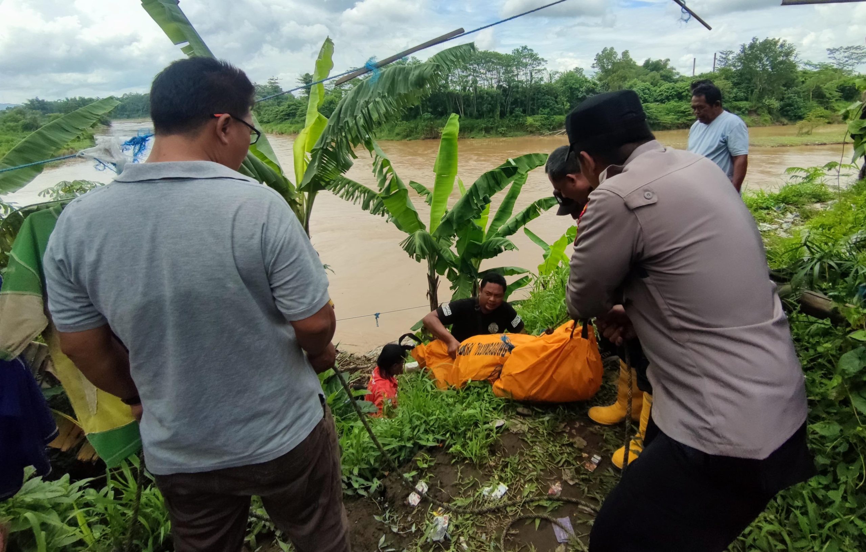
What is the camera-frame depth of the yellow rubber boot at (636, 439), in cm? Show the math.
Opposite edges: (651, 395), (616, 467)
True size across the line of sight ≈ 38.2 cm
Apparent size = √((651 − 616)² + (467 − 395)²) = 80 px
Focal length ≈ 460 px
Depth = focal length × true size / apparent size = 460 × 38.2 / 80 = 219.7 cm
